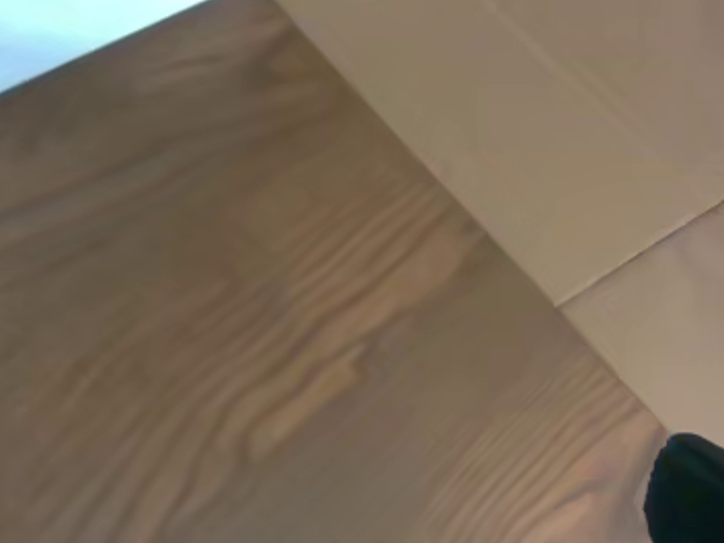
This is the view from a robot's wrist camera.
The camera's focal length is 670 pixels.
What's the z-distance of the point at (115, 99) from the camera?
~53.0 cm.
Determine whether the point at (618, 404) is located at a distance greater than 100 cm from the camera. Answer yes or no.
No.
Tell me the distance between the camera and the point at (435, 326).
~53.3 cm.
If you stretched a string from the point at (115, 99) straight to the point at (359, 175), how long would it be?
~21.4 cm.
